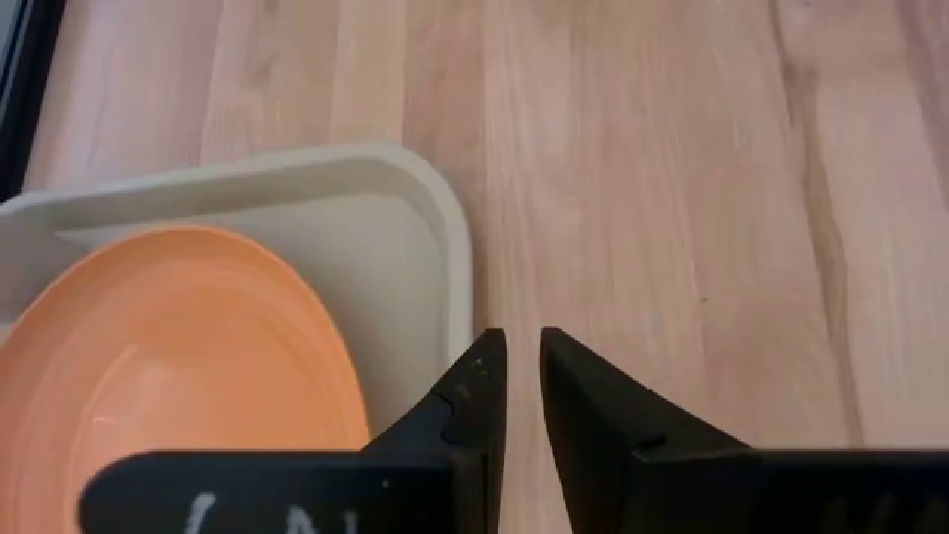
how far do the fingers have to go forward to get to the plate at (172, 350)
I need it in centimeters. About 15.7cm.
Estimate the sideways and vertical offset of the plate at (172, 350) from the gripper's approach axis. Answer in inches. 7.7in to the left / 3.5in down.
